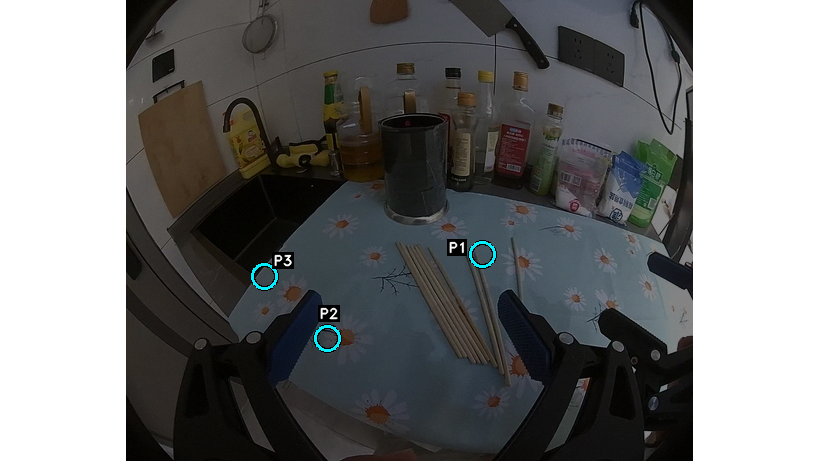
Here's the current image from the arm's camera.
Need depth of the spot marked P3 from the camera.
around 28.8 centimeters
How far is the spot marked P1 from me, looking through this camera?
around 31.0 centimeters
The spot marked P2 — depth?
around 22.2 centimeters
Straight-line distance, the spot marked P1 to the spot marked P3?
around 34.3 centimeters
